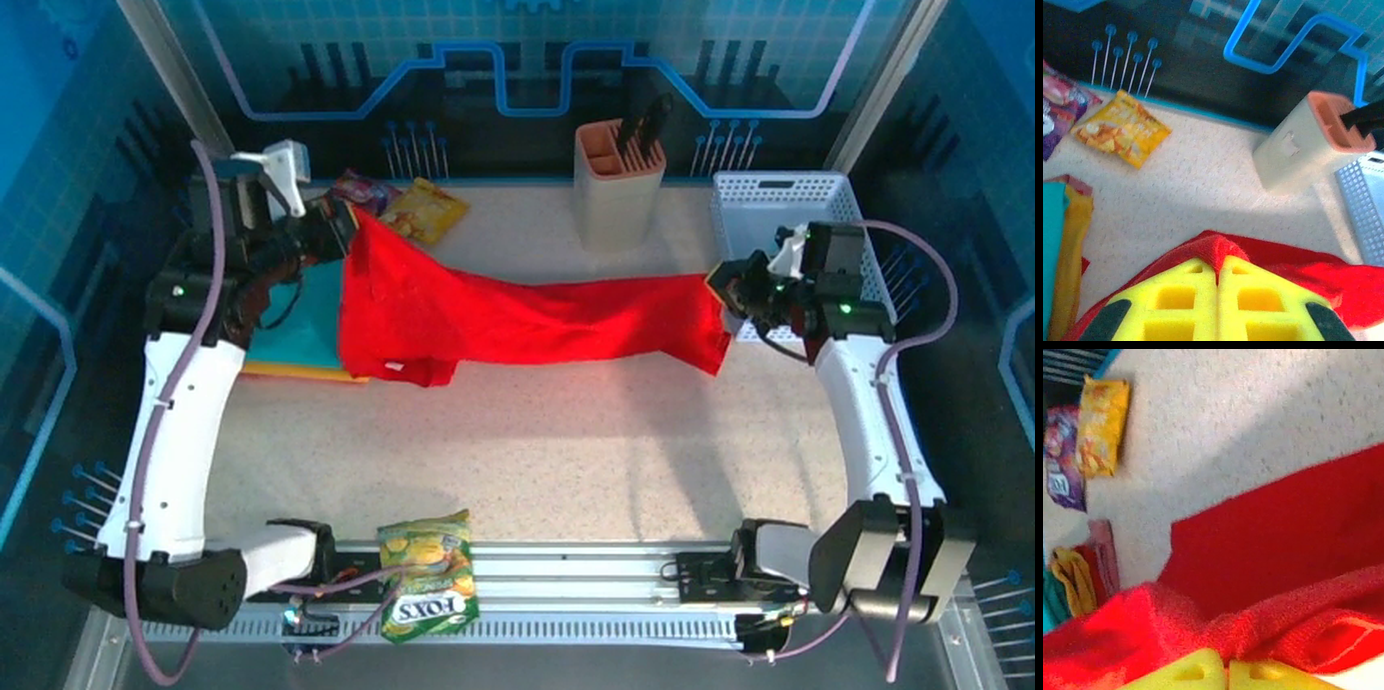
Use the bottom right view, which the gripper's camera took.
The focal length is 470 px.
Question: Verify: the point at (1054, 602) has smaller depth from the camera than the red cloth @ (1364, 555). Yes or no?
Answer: no

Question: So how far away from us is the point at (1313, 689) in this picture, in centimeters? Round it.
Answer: 7 cm

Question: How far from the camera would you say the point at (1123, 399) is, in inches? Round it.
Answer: 23 in

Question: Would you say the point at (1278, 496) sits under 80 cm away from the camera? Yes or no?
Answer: yes

